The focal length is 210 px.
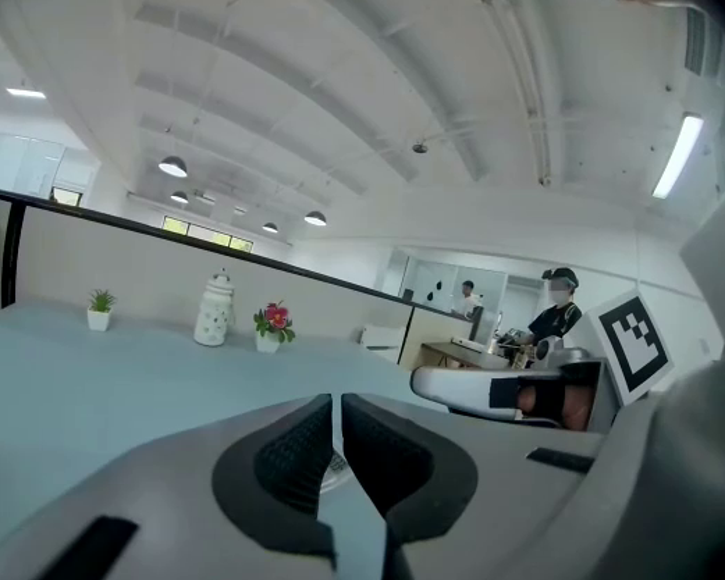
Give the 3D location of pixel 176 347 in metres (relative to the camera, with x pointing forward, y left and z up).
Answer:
(0.354, 0.414, -0.131)

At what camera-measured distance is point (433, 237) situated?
402.0 cm

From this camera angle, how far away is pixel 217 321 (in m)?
0.430

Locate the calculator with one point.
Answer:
[334, 466]

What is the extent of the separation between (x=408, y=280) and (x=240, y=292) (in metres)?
5.226

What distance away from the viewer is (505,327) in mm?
4904

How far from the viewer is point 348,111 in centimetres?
281.6

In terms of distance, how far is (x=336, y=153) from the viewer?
3.775 meters

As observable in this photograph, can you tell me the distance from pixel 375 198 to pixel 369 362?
4930 millimetres

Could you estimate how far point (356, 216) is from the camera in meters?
5.213

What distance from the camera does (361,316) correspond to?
1017 mm

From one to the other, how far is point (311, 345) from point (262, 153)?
4707 mm

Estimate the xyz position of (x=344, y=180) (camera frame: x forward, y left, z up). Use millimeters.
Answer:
(4547, 368, 2555)

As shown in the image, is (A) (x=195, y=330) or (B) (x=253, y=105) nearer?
(A) (x=195, y=330)

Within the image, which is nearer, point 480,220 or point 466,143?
point 466,143

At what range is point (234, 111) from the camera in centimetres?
259.1

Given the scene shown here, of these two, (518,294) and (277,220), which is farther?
(277,220)

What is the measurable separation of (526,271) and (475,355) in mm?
4031
